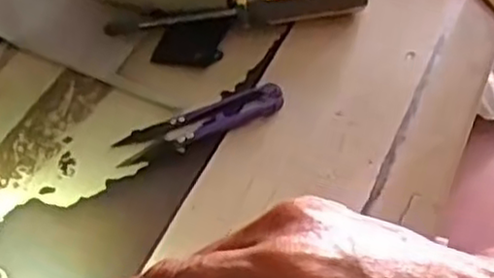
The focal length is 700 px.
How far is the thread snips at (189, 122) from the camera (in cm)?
40.6
